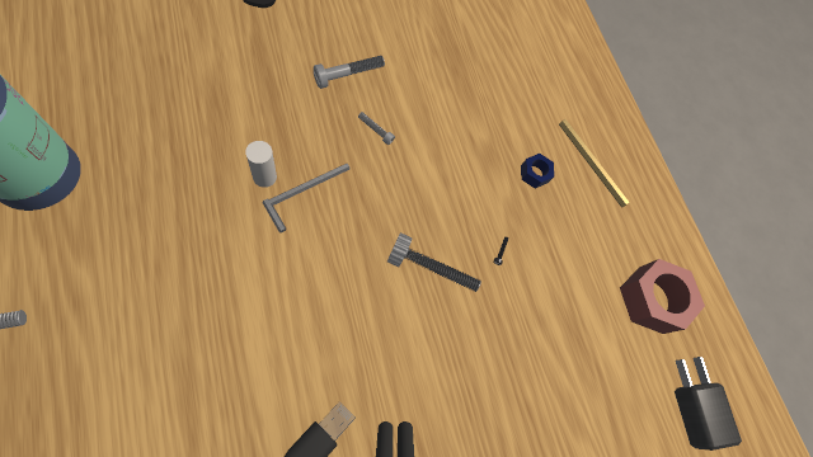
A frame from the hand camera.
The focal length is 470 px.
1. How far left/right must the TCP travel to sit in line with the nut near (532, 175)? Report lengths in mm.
Right: 89 millimetres
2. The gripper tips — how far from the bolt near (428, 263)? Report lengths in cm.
18 centimetres
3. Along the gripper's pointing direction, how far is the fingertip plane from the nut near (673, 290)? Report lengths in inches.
8 inches
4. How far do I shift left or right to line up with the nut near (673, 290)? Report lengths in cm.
Right: 18 centimetres
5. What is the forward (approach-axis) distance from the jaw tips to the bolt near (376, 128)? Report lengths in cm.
23 centimetres
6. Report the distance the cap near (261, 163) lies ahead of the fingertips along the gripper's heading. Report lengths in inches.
7 inches
